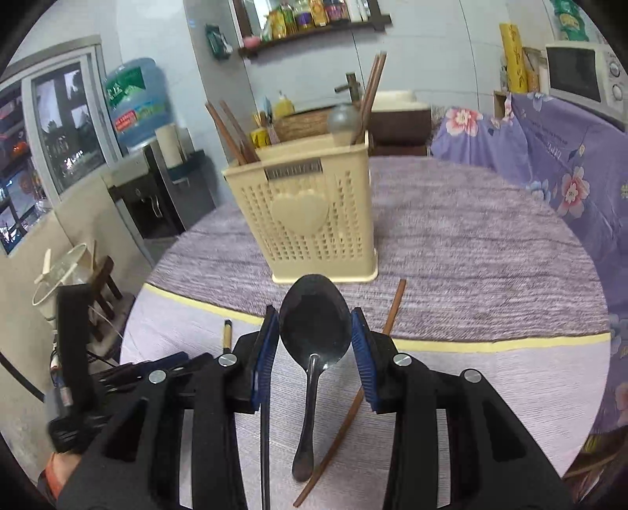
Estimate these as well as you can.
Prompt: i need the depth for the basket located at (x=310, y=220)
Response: About 23.3 cm

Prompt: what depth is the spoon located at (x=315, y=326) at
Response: About 10.9 cm

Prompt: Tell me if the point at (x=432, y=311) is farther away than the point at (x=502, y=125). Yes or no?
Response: No

